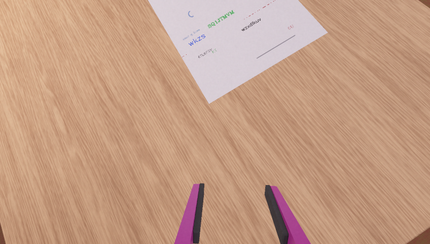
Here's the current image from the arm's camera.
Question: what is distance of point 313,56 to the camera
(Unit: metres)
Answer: Close to 0.320 metres.

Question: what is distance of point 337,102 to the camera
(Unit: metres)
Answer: Close to 0.297 metres.

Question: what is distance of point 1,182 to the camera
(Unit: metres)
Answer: Close to 0.365 metres.

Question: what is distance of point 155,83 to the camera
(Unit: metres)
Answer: Close to 0.358 metres.

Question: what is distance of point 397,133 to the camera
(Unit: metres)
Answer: Close to 0.274 metres.

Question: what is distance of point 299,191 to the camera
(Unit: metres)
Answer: Close to 0.278 metres.

